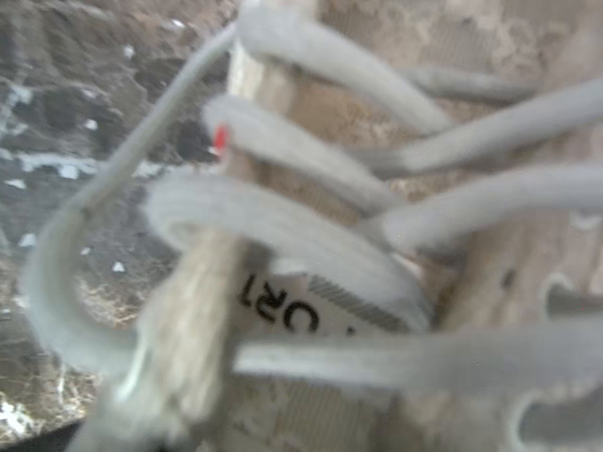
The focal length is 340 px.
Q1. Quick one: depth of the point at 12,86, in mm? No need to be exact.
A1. I'd say 152 mm.

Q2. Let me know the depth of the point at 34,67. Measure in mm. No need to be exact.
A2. It's roughly 147 mm from the lens.

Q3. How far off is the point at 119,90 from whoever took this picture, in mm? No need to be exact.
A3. Depth: 137 mm.

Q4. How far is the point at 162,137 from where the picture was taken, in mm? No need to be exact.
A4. Estimated at 133 mm.

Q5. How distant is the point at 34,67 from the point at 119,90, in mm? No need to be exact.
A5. I get 40 mm.

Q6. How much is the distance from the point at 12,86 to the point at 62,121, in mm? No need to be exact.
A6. I get 27 mm.

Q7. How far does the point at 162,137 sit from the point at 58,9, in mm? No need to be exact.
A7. It comes to 64 mm.

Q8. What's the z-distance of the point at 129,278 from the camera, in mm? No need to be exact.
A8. The depth is 146 mm.

